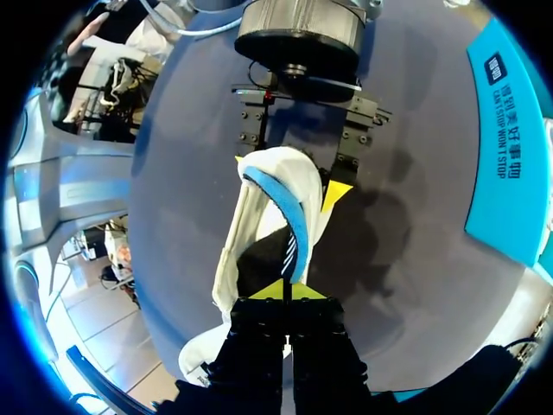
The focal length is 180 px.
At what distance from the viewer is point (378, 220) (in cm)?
19.8

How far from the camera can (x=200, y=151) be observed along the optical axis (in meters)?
0.243

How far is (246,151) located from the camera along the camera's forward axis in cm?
15.2

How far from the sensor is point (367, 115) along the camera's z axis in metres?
0.109

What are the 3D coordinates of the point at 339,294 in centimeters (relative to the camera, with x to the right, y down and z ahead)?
(6.8, 11.0, 22.1)

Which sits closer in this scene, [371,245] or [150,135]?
[371,245]

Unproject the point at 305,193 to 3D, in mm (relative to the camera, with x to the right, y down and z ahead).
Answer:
(12, -14, 128)

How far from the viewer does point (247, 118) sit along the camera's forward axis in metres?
0.143

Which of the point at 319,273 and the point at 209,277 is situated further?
the point at 209,277

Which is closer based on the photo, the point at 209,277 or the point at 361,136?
the point at 361,136

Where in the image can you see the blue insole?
[298,226]

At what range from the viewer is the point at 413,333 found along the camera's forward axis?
200mm

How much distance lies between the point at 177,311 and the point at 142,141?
39.4 cm

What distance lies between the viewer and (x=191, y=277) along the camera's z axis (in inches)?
11.17

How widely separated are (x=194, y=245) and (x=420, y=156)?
354mm

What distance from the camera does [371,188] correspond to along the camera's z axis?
7.68 inches

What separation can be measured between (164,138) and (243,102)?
23.3 centimetres

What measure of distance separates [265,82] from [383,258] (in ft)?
0.757
